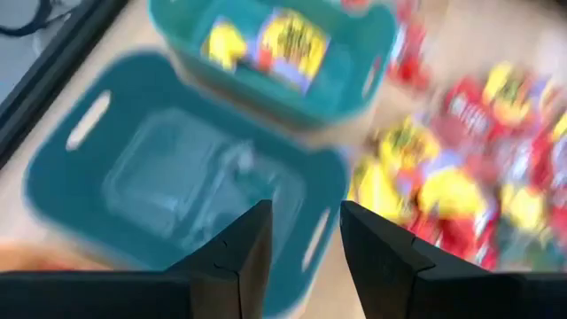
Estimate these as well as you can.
Work out how far the point at [398, 268] is from the camera's viewpoint. I need it in inches. Leave out the unit.
=> 2.5
how far is the blue-teal bin located at [185, 177] from the point at [120, 74] in real life
I need it in inches. Leave out the unit.
=> 4.1
From the camera, how far is the point at [531, 113]? I need it in inches. Leave out the unit.
=> 13.7
